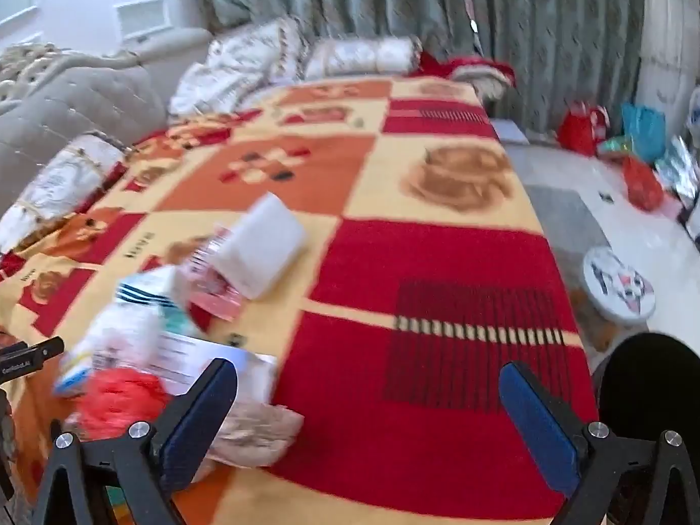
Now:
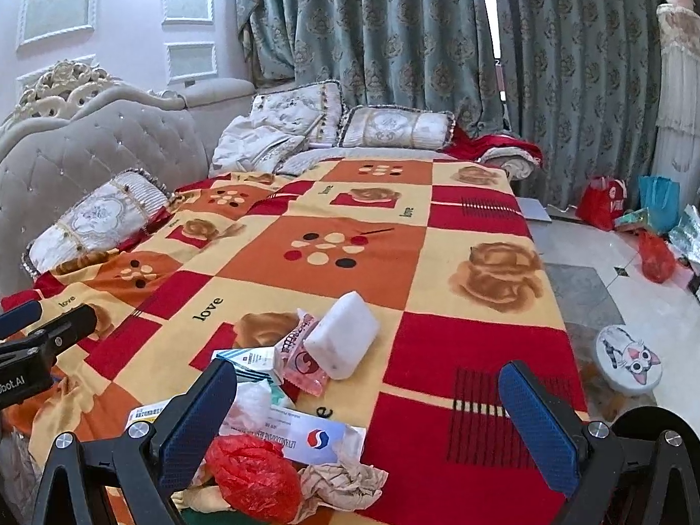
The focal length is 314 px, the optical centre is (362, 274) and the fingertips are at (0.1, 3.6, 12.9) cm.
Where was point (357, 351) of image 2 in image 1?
[273, 263]
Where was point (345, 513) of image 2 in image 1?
[247, 470]
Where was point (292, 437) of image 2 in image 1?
[188, 371]
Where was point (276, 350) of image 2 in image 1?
[179, 270]
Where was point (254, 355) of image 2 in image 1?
[155, 278]
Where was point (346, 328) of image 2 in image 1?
[260, 236]
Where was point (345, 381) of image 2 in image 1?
[263, 301]
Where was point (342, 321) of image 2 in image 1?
[255, 228]
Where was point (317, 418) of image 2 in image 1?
[220, 347]
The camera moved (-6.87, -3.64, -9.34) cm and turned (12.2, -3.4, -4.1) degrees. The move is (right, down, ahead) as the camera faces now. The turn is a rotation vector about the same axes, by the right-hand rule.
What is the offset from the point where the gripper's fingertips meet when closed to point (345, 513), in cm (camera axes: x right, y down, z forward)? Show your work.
Same point in image 1: (247, 470)
Lens distortion: too large to triangulate
Depth by eye ~ 20.1 cm
Right of the camera ~ -1.4 cm
Down from the camera ~ 19.4 cm
From the fingertips = (right, down, depth) - fingertips = (-1.4, 19.4, 20.1) - (0.1, 3.6, 12.9) = (-1.5, 15.8, 7.2) cm
Would closing now pinch that exact spot? no
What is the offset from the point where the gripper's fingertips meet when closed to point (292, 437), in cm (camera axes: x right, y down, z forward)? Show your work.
Same point in image 1: (188, 371)
Lens distortion: too large to triangulate
Depth by eye ~ 23.8 cm
Right of the camera ~ -6.0 cm
Down from the camera ~ 14.0 cm
From the fingertips = (right, down, depth) - fingertips = (-6.0, 14.0, 23.8) - (0.1, 3.6, 12.9) = (-6.1, 10.4, 10.9) cm
Would closing now pinch that exact spot? no
